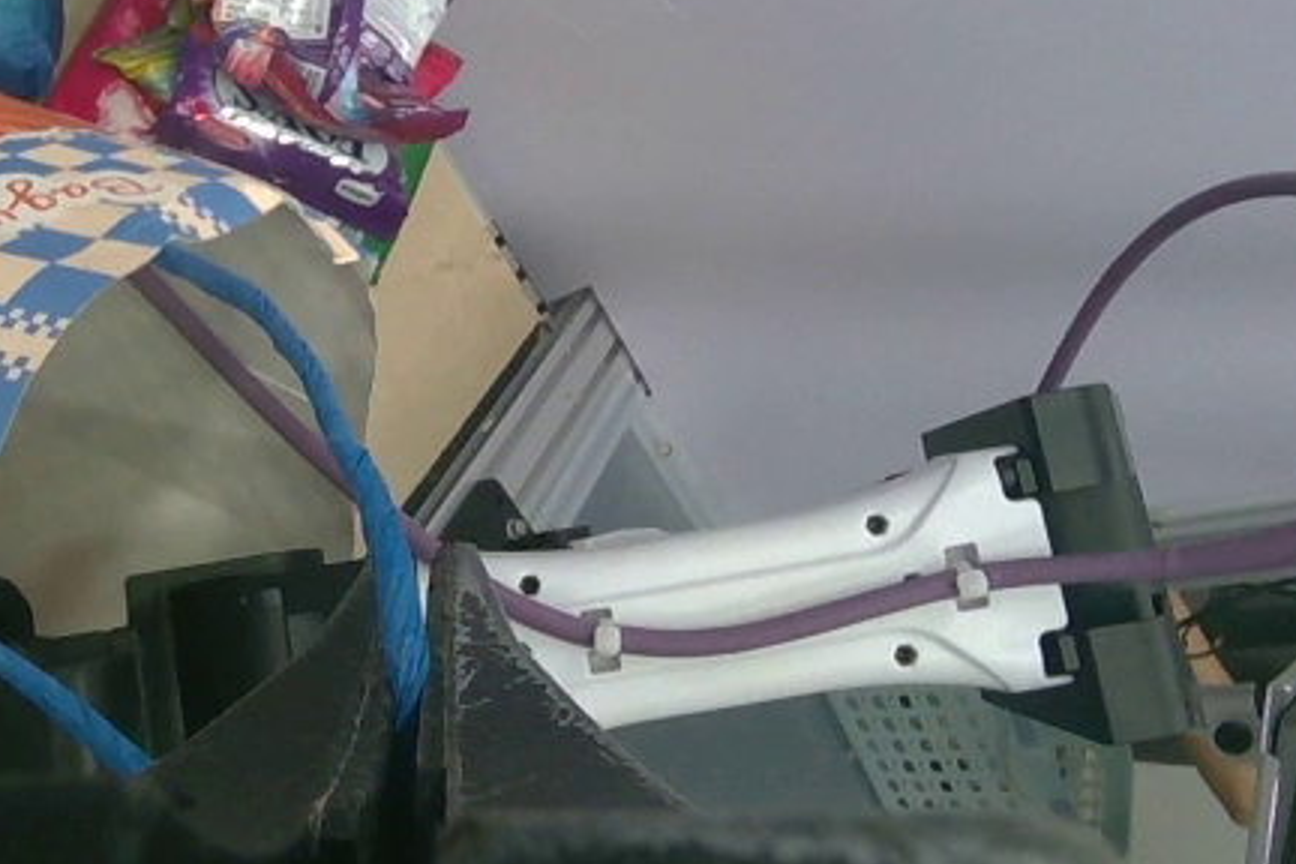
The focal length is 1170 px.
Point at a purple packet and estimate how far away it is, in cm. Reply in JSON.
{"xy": [214, 118], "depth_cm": 52.5}
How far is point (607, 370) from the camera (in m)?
0.862
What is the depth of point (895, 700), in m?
0.932
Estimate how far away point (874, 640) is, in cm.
30.9
